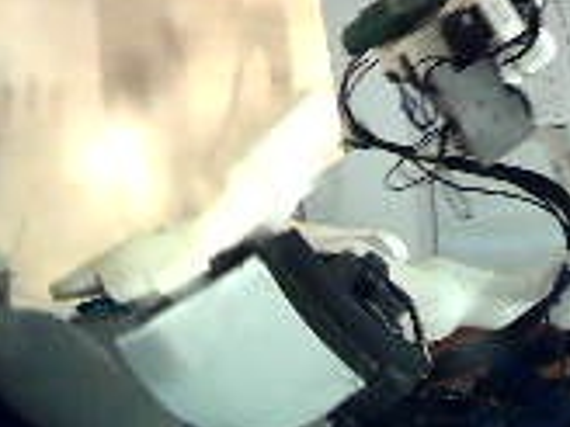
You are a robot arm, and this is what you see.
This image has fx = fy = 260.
So how far away from us is the surface at [526, 210] in this picture? -> The image puts the surface at [526, 210] at a depth of 941 millimetres.
How far are the surface at [491, 116] and the surface at [151, 67] from each other? -> The surface at [151, 67] lies at a distance from the surface at [491, 116] of about 424 millimetres.
Is the surface at [491, 116] more remote from the camera than the surface at [175, 60]? -> No
Can you tell me whether the surface at [151, 67] or the surface at [168, 147] is closer to the camera? -> Measured from the camera, the closer of the surface at [151, 67] and the surface at [168, 147] is the surface at [151, 67].
ok so the surface at [168, 105] and the surface at [477, 116], which one is further away from the camera in this shot -> Looking at the surface at [168, 105] and the surface at [477, 116], the one further back is the surface at [168, 105].
